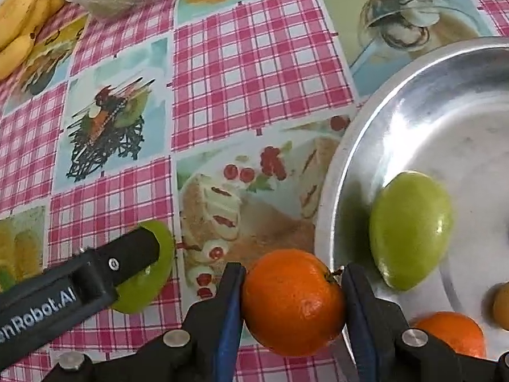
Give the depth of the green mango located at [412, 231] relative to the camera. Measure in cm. I'd estimate 14.1 centimeters.
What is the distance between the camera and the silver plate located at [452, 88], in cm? Estimated at 17.7 centimeters.
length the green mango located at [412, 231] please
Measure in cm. 5.4 centimeters end to end.
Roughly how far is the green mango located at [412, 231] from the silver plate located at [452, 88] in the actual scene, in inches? Looks like 3.6 inches.
